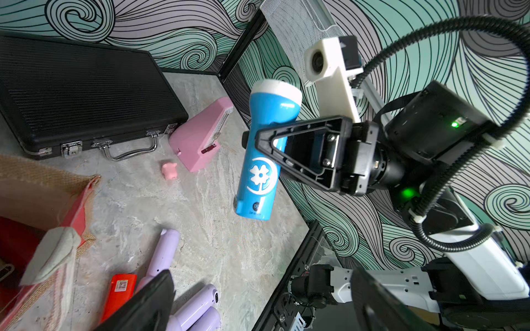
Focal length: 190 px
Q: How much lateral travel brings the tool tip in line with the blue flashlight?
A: 0.5 inches to the right.
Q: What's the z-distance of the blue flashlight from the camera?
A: 6.3 inches.
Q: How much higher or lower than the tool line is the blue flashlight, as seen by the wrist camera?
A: 2.6 inches up.
